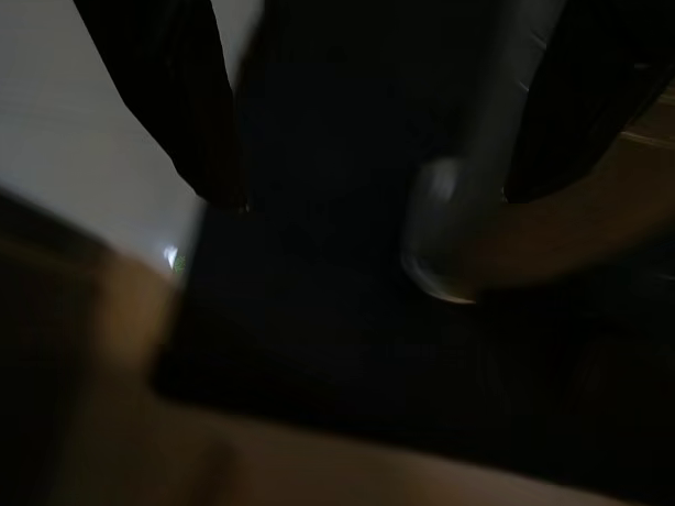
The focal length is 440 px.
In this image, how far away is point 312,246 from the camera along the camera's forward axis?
1.768ft

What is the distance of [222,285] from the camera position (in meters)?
0.53

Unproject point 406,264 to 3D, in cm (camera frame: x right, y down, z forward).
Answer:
(8.2, 1.4, 51.9)

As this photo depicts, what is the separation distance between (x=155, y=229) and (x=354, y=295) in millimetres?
269

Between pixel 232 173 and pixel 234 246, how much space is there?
45.9cm

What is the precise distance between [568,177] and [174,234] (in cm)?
53.0

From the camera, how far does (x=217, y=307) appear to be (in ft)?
1.73

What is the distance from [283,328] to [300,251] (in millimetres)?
96

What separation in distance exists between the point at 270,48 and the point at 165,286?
35.8 centimetres

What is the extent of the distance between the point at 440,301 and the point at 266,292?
8.14 inches

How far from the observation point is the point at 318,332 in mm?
511

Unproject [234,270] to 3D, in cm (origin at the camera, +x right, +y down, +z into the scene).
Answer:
(-12.7, 2.1, 53.7)

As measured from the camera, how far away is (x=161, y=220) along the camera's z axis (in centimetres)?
56.0

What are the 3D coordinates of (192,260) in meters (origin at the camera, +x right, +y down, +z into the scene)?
(-0.181, 0.009, 0.544)

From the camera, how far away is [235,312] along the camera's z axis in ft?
1.72

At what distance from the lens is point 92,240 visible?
504 mm

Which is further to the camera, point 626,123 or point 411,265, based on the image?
point 411,265

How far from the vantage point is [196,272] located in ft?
1.77

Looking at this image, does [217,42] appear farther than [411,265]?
No

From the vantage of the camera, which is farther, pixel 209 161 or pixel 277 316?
pixel 277 316

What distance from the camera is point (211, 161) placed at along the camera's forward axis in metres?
0.09
